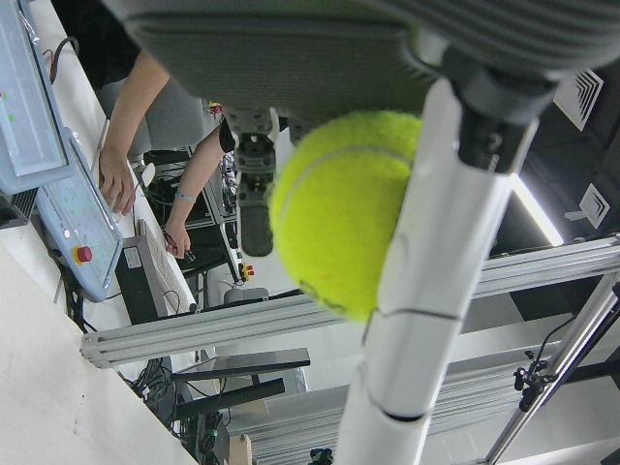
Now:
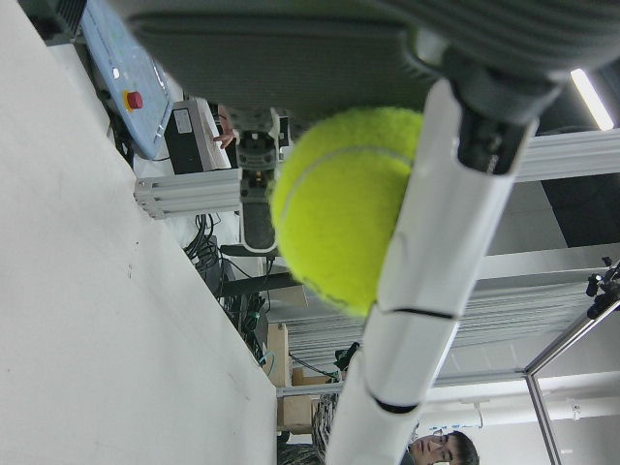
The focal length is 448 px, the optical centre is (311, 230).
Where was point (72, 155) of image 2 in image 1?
[21, 332]
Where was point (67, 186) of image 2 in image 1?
[16, 362]
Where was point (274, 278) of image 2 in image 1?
[233, 395]
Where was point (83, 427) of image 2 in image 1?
out of view
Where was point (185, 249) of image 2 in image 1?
[134, 384]
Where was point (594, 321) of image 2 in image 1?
[529, 412]
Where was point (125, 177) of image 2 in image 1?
[72, 336]
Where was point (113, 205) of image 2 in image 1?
[60, 367]
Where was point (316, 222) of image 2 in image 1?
moved
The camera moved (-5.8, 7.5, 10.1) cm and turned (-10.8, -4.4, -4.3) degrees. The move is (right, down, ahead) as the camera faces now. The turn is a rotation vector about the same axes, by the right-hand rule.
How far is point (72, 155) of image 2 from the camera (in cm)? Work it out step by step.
In image 1: (21, 332)
Lens distortion: small
Corrected for the turn = (21, 332) rotated by (10.8, 4.4, 4.3) degrees = (69, 224)
Disparity in y = 224 - 155 = 69 px
Pixels from centre = 224 - 230 = -6 px
Depth = (focal length × move down - pixels from centre × move ahead) / disparity = (448 × 7.5 - (-6) × 10.1) / 69 = (3360 - (-60.6)) / 69 = 3420.6 / 69 = 49.6 cm
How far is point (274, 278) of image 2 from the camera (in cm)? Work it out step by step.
In image 1: (233, 395)
Lens distortion: small
Corrected for the turn = (233, 395) rotated by (10.8, 4.4, 4.3) degrees = (263, 299)
Disparity in y = 299 - 278 = 21 px
Pixels from centre = 299 - 230 = 69 px
Depth = (focal length × move down - pixels from centre × move ahead) / disparity = (448 × 7.5 - 69 × 10.1) / 21 = (3360 - 696.9) / 21 = 2663.1 / 21 = 126.8 cm
